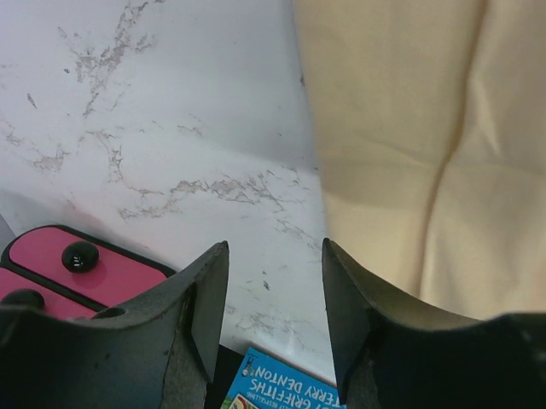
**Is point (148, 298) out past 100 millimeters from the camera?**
Nope.

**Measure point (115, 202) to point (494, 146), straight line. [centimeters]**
It comes to 28.2 centimeters.

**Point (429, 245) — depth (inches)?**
Approximately 6.8 inches.

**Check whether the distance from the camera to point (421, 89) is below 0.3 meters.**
Yep.

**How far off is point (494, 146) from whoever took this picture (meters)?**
Depth: 0.139 meters.

